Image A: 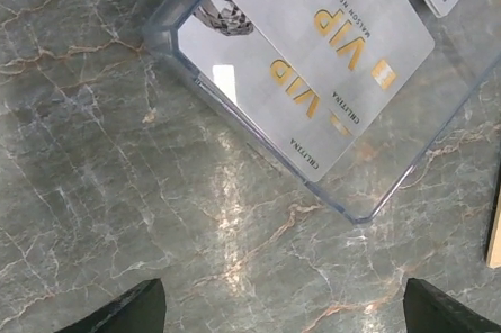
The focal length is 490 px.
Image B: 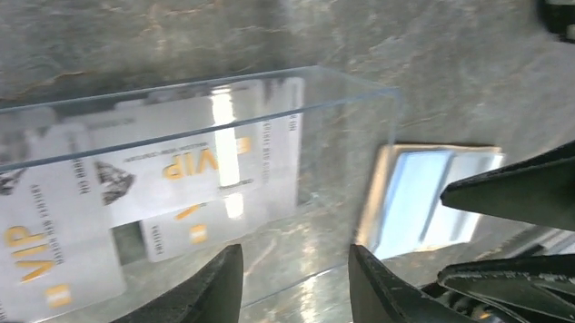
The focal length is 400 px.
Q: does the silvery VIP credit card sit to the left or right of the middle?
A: Left
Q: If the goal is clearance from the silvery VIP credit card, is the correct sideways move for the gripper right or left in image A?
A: Left
